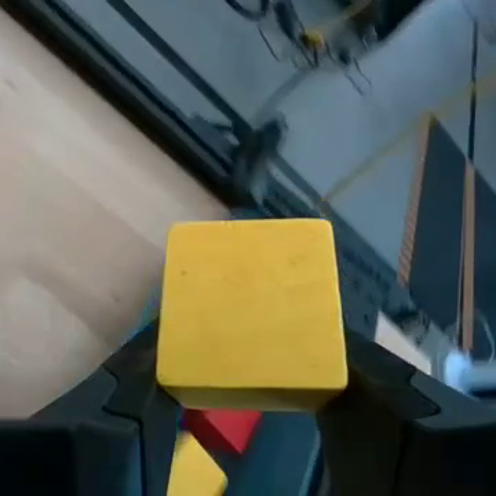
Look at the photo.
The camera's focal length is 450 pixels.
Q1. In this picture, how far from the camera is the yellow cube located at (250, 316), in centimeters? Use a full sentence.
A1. The yellow cube located at (250, 316) lies at roughly 8 centimeters from the camera.

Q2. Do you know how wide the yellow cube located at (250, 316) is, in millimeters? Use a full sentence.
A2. For the yellow cube located at (250, 316), the width is 33 millimeters.

